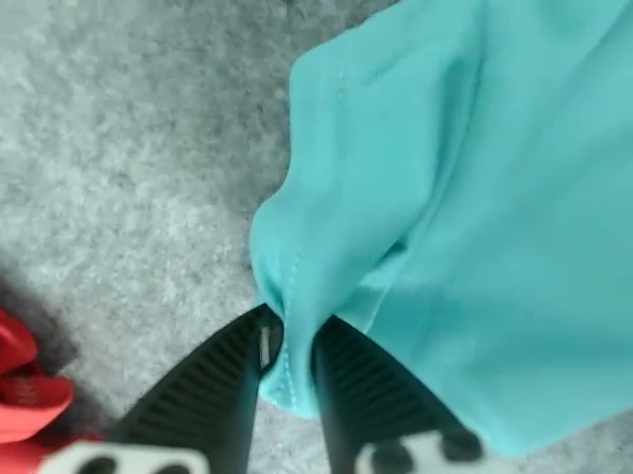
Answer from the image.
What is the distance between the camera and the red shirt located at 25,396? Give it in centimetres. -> 14.5 cm
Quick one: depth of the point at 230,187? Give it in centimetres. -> 13.9 cm
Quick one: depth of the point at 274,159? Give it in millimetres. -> 134 mm
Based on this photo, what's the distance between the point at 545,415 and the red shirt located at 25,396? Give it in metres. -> 0.174 m
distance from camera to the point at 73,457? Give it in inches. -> 2.8 in
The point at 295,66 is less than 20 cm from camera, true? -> yes
